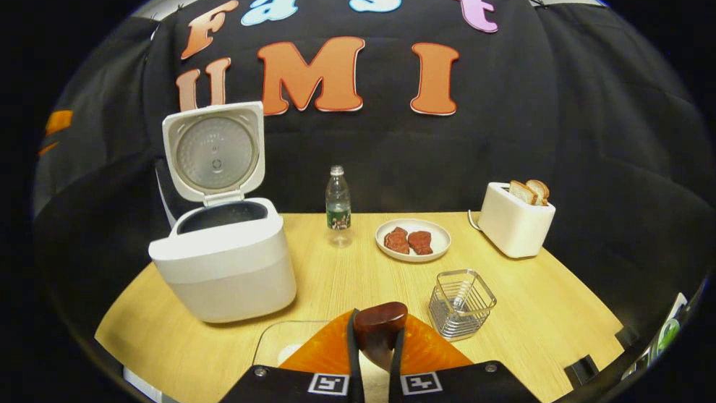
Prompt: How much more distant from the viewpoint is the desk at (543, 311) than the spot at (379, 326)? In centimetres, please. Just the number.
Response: 18.4

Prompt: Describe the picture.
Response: A gripper holds a dark reddish-brown object over a wooden table with an open rice cooker, a bottle, a plate of brown food, a wire basket and a toaster with bread, in front of a black cloth with colourful letters.

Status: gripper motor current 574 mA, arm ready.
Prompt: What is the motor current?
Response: The gripper motor current is 574 mA.

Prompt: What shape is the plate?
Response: The plate is round.

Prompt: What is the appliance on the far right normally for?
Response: It is a toaster, normally used for toasting slices of bread.

